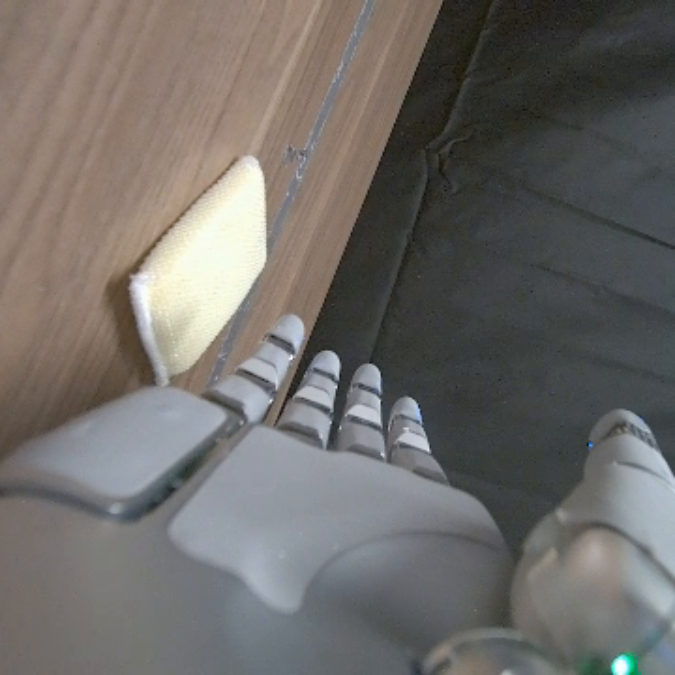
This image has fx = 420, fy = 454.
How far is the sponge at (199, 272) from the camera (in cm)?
22.3
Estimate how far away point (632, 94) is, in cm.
61.0
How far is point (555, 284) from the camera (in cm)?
59.2
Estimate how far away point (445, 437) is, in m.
0.579
